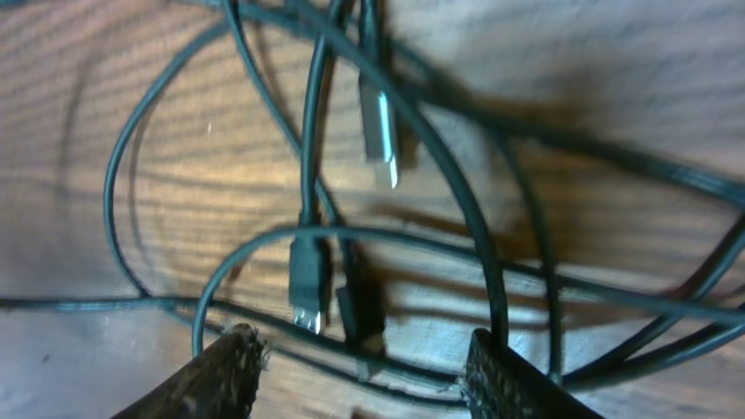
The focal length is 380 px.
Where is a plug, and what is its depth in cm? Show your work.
Position in the image: (309, 249)
Edges: (290, 285), (330, 286)
Size in the image = √((330 − 290)² + (286 − 285)²) = 40 px
Physical size ≈ 1.5 cm
Depth = focal length × physical size ÷ size in the image = 380 × 1.5 ÷ 40 = 14.2 cm
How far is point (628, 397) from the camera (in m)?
0.112
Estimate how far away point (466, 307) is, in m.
0.122
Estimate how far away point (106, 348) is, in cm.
21.3
